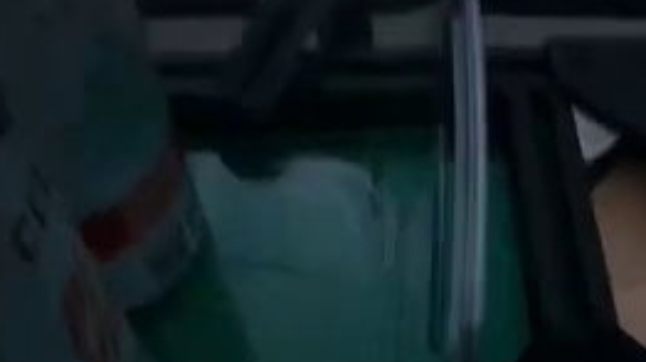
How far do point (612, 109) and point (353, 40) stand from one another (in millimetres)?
87

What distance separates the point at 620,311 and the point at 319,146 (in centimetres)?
10.5

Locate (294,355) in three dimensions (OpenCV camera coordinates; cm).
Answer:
(-0.7, 4.6, 21.3)

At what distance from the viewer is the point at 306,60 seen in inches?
10.25

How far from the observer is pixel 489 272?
0.222 m

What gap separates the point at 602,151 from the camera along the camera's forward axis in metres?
0.233

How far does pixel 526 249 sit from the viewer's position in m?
0.220

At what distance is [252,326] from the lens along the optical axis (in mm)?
220

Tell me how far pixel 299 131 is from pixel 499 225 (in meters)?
0.071

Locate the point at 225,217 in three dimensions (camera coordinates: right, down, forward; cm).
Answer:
(-2.7, 1.1, 24.3)

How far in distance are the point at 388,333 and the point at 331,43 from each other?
0.325 ft

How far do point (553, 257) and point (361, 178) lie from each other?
0.210 feet

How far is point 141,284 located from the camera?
21.3cm

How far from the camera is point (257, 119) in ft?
0.844

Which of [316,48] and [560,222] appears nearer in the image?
[560,222]

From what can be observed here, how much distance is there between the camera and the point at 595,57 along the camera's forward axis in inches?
9.91

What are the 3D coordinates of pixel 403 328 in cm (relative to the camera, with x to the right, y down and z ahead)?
(2.2, 4.0, 21.5)

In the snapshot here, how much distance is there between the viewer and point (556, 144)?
0.775ft

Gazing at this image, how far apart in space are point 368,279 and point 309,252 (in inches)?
0.75
